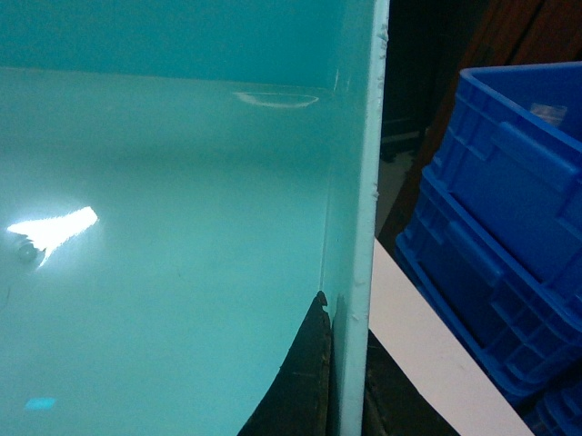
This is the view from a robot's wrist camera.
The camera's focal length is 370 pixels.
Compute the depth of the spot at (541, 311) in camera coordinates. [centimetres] 44.8 cm
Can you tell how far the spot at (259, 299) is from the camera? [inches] 6.5 in
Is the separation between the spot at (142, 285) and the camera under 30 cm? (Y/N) Y
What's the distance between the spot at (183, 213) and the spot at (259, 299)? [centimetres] 5.8 cm
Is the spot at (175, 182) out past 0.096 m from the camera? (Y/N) Y
